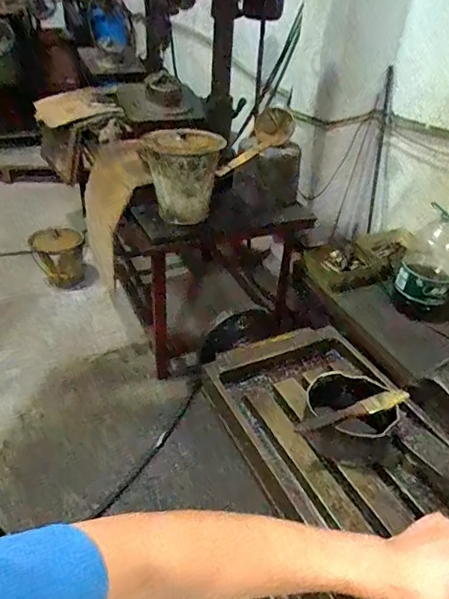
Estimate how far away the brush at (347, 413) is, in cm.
54.6
